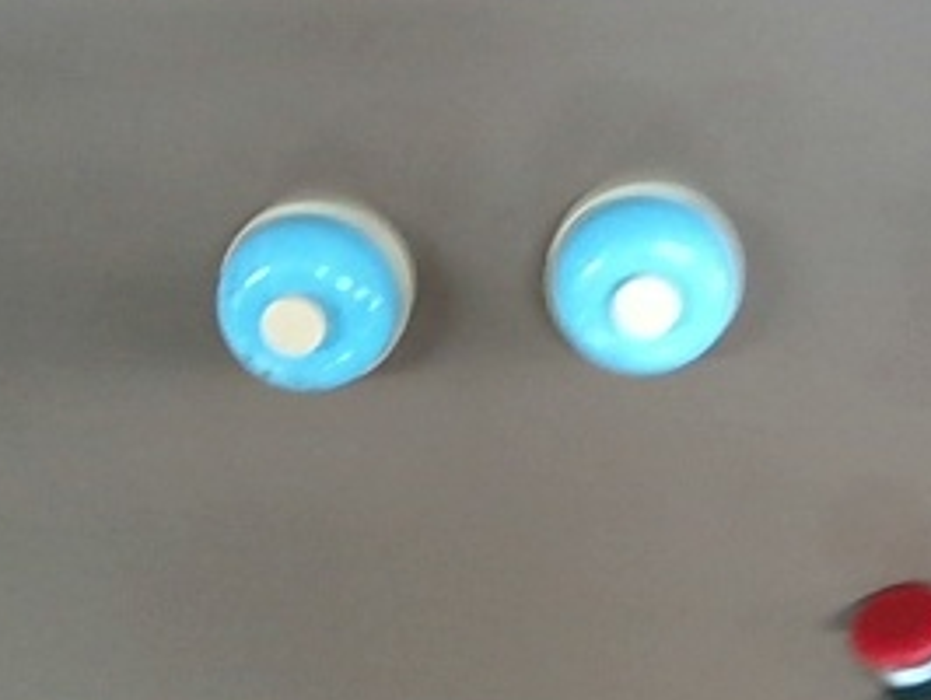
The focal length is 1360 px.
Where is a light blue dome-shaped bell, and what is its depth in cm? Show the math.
Location: (649, 267)
Edge pixels: (547, 280), (743, 280)
Size in pixels = 743 − 547 = 196 px
Actual size ≈ 6.1 cm
Distance = focal length × actual size / size in pixels = 1360 × 6.1 / 196 = 42.3 cm
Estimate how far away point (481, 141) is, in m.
0.447
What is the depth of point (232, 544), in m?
0.490
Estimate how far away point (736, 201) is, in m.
0.447
